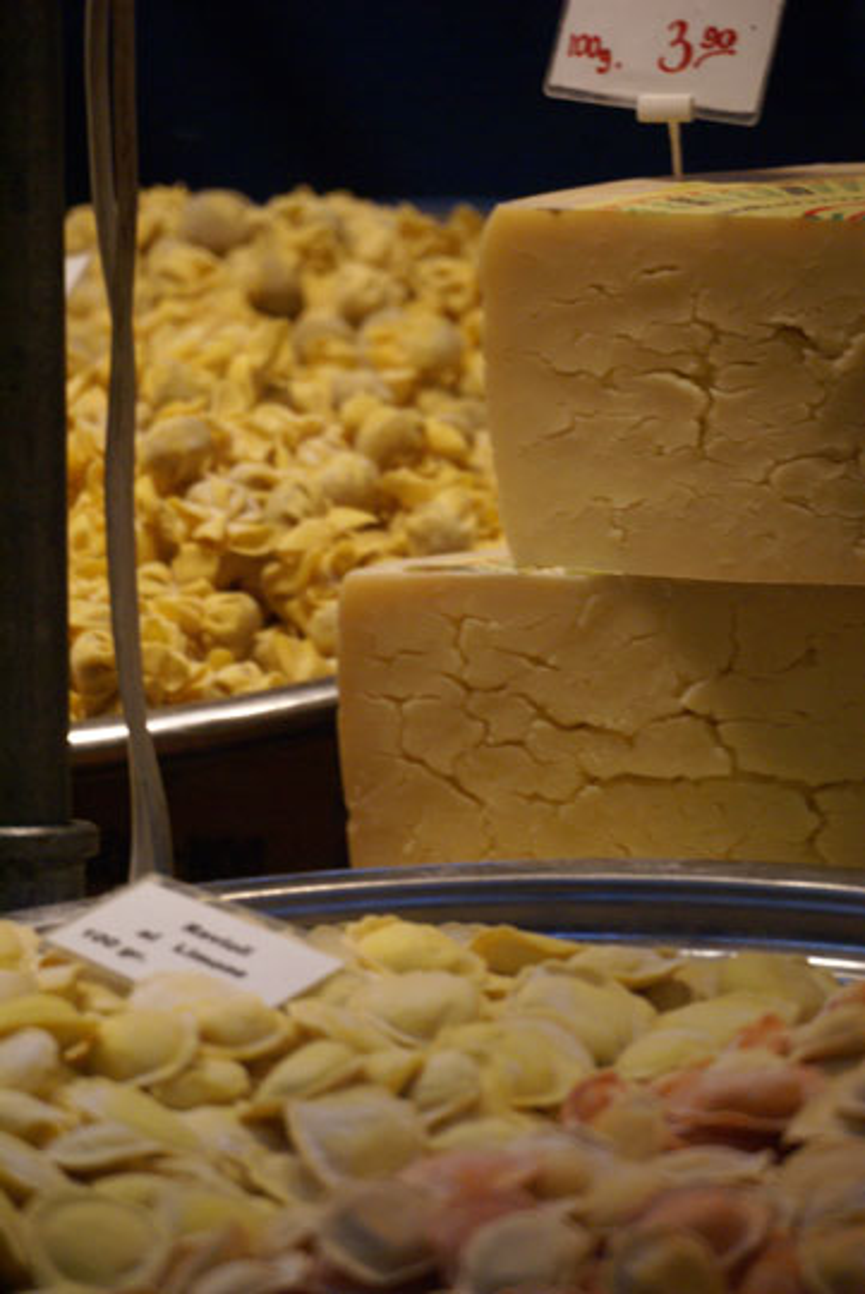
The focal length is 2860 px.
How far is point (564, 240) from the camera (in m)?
1.230
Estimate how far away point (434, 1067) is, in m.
0.891
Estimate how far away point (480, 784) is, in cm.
127.9
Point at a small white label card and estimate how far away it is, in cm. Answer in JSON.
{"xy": [192, 942], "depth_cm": 95.1}
